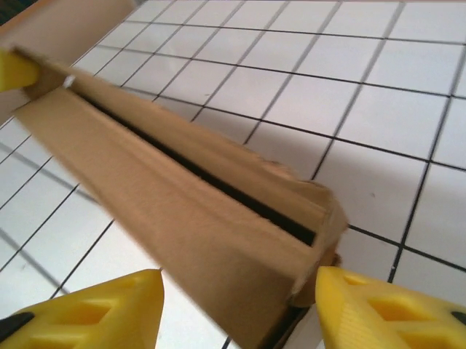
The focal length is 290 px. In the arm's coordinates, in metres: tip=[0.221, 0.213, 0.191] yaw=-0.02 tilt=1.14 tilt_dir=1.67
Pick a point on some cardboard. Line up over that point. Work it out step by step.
Cardboard: at (140, 165)
Going straight down, the gripper lands: below the picture
Offset right in the picture ≈ -0.067 m
Offset up in the picture ≈ 0.084 m
Picture right, in the arm's axes = (cos(yaw), sin(yaw)) = (cos(-0.02), sin(-0.02)) = (1.000, -0.020)
Picture up, in the arm's axes = (-sin(yaw), cos(yaw)) = (0.020, 1.000)
Move = offset right × picture right + offset up × picture up = -0.067 × (1.000, -0.020) + 0.084 × (0.020, 1.000) = (-0.065, 0.085) m
New position = tip + move = (0.221, 0.213) + (-0.065, 0.085) = (0.156, 0.298) m
Length of the move = √((-0.065)² + 0.085²) = 0.107 m
Lined up before moving (within 0.02 m)? 0.107 ≥ 0.02, so no
